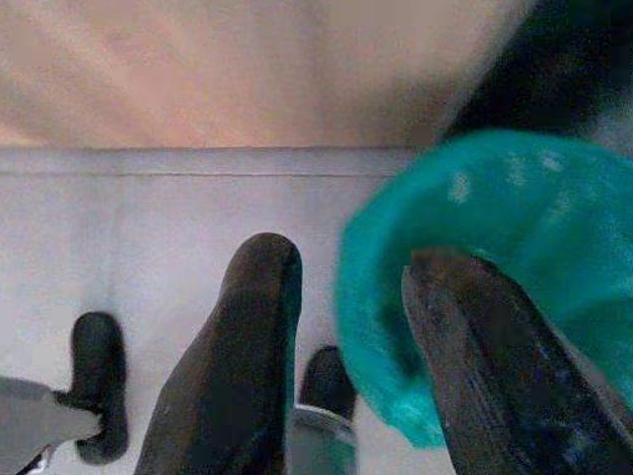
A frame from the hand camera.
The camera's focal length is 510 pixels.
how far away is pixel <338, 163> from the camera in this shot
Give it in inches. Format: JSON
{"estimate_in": 26}
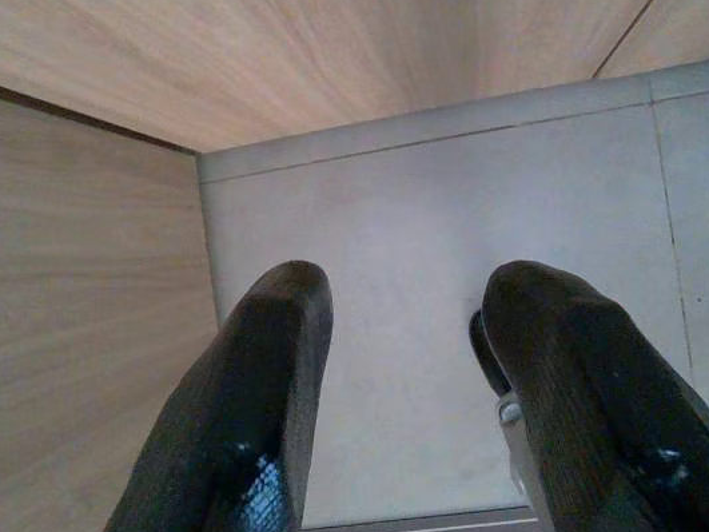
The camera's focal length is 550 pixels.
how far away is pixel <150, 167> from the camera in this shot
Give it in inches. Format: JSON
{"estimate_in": 25}
